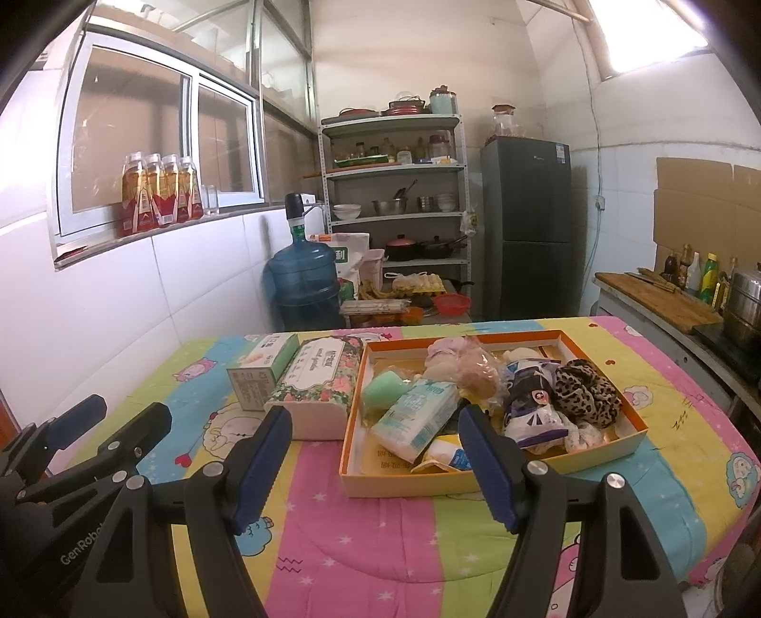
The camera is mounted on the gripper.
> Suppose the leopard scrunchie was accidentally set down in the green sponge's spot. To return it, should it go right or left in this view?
right
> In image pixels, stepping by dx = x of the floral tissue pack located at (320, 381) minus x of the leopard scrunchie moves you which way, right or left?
left
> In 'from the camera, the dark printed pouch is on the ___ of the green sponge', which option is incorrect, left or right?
left
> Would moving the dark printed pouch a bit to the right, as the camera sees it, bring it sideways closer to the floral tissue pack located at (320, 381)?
no
